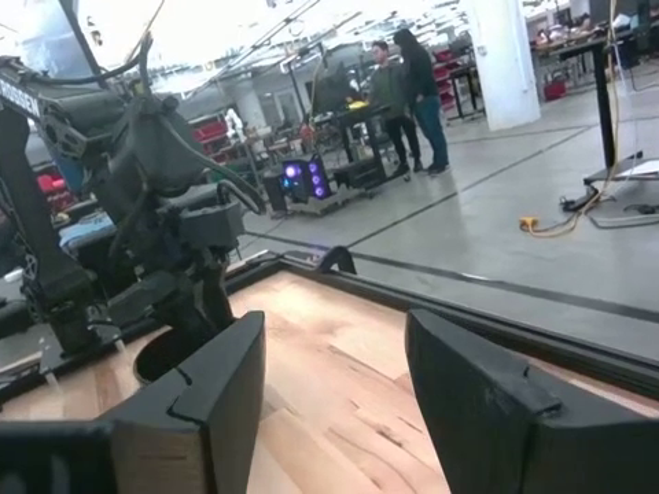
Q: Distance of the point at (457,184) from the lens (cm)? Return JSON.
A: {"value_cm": 446.0}
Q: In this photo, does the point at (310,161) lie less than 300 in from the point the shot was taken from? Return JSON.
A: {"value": true}
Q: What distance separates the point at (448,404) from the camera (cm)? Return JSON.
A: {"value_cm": 8.5}
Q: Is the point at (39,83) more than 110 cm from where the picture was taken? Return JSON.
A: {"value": false}
